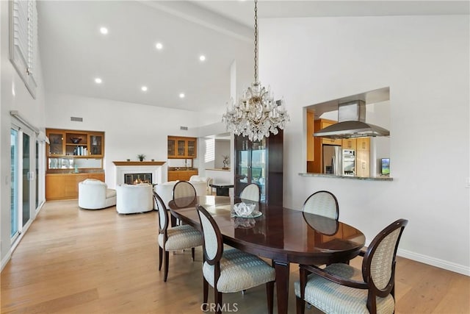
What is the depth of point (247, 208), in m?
2.398
